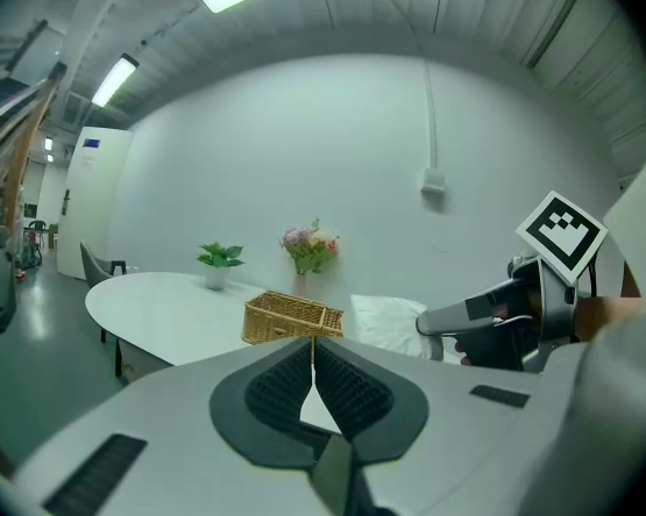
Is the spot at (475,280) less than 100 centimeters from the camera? yes
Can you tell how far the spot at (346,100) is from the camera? 72.0 centimeters
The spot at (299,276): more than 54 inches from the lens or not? no
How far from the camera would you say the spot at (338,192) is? 73.4 centimeters
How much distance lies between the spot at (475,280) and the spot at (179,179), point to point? 179.6 centimeters
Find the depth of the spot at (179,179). 94.0 centimeters
